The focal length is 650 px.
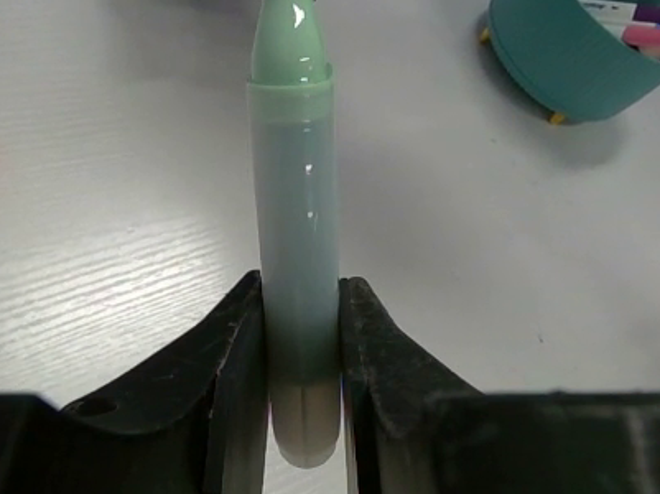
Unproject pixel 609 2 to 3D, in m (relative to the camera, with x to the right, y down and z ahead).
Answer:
(0.196, -0.171, 0.440)

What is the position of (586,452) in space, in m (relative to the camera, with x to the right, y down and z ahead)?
(0.013, 0.010, 0.033)

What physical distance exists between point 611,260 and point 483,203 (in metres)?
0.12

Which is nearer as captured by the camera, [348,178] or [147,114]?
[147,114]

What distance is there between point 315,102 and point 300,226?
0.070ft

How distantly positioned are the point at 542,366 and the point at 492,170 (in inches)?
5.61

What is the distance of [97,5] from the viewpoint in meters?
0.37

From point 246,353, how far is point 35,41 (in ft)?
1.03

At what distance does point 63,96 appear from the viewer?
33.6cm

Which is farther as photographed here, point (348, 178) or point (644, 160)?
point (644, 160)

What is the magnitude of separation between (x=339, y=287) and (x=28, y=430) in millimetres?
101

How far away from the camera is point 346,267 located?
36.6cm

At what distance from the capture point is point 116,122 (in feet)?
1.12

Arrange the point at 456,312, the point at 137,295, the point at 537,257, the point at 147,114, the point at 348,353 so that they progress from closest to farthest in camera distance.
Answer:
the point at 348,353 → the point at 137,295 → the point at 147,114 → the point at 456,312 → the point at 537,257

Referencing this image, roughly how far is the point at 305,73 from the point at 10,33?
0.30 m

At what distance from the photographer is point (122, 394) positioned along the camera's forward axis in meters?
0.08

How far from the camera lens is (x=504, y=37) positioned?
48.4 centimetres

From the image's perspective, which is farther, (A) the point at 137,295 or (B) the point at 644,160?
(B) the point at 644,160

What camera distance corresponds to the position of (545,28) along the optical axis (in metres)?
0.46

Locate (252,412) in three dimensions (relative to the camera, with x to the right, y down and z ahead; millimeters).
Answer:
(-9, 19, 75)

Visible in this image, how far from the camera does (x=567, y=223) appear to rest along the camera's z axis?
1.534ft

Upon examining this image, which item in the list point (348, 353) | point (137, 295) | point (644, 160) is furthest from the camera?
point (644, 160)

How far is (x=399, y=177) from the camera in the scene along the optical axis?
1.360ft
